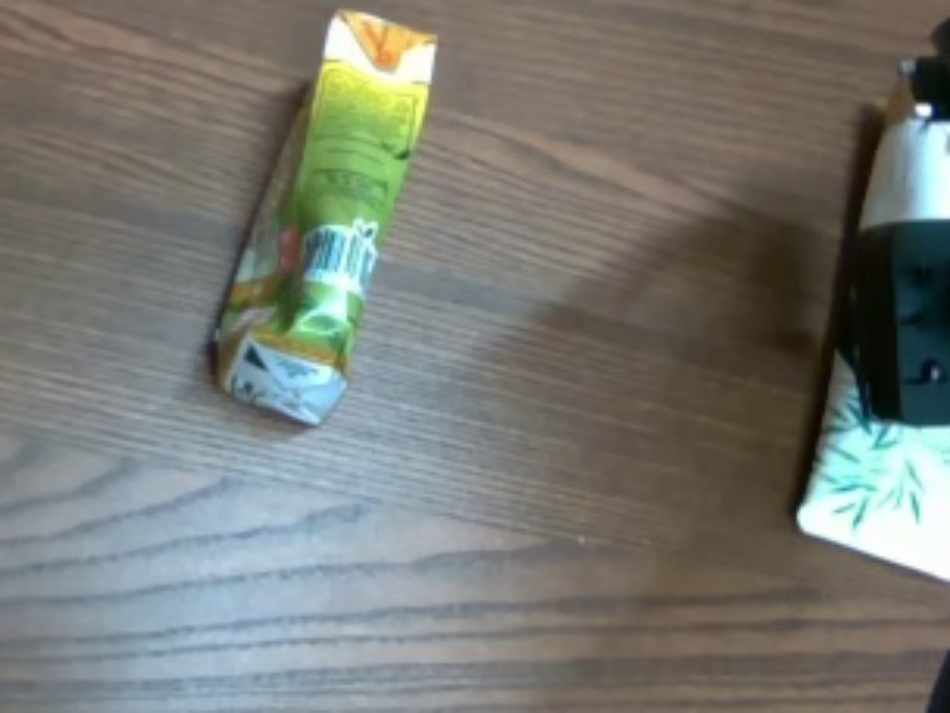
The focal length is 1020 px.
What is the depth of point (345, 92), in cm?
34.0
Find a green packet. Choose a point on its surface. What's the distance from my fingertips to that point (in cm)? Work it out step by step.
Where the fingertips would meet: at (366, 699), depth ≈ 9.5 cm
Green packet: at (320, 232), depth ≈ 31.6 cm
Ahead = object depth − fingertip depth = 31.6 − 9.5 = 22.1 cm
Right of the fingertips ≈ -1.6 cm
Down from the fingertips ≈ -6.7 cm
Distance = √(ahead² + right² + down²) = √(22.1² + (-1.6)² + (-6.7)²) = 23.1 cm
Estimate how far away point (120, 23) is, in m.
0.38
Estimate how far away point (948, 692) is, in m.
0.09
